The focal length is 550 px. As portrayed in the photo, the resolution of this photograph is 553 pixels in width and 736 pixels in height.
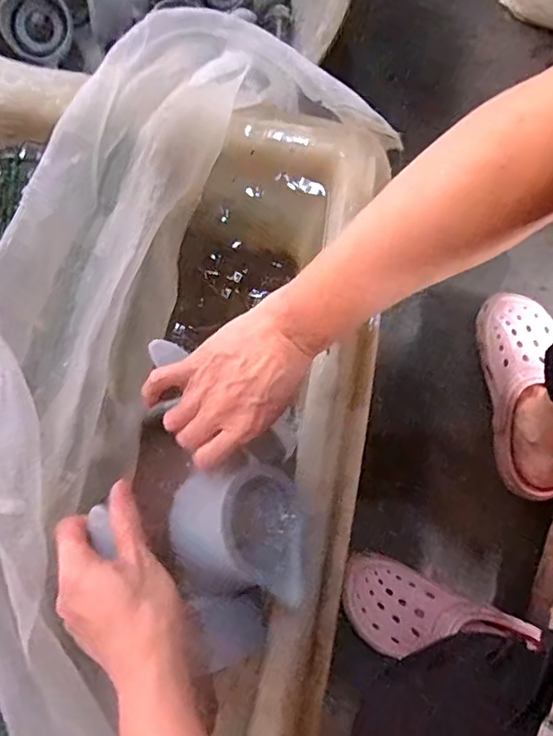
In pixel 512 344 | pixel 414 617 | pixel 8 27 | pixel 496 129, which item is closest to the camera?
pixel 496 129

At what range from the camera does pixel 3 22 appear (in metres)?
0.789

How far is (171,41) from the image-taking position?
47.6 centimetres

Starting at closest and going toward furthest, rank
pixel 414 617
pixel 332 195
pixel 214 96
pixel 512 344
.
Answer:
1. pixel 214 96
2. pixel 332 195
3. pixel 414 617
4. pixel 512 344

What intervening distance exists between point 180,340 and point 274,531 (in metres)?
0.196

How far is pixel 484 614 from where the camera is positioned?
0.606 meters

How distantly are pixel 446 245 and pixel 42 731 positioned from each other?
0.386 meters

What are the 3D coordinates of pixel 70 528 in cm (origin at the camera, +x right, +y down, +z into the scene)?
(-13.8, 10.7, 36.6)

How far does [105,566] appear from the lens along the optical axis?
338 mm

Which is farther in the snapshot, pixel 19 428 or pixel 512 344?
pixel 512 344

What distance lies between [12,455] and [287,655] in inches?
10.36

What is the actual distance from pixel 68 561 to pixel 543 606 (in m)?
0.580

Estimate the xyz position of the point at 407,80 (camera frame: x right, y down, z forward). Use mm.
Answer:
(237, -523, 1001)

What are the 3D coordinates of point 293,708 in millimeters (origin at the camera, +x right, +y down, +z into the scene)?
(13, 267, 435)

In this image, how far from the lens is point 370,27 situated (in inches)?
37.14

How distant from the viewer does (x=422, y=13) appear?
0.896m

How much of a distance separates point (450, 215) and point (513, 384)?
0.405m

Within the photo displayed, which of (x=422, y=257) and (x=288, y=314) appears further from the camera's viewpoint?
(x=288, y=314)

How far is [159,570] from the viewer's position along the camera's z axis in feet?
1.152

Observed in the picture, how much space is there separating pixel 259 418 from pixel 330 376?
0.412ft

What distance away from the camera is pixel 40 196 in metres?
0.446

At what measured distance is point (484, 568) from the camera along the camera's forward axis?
682 millimetres

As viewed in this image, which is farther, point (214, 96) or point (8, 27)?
point (8, 27)
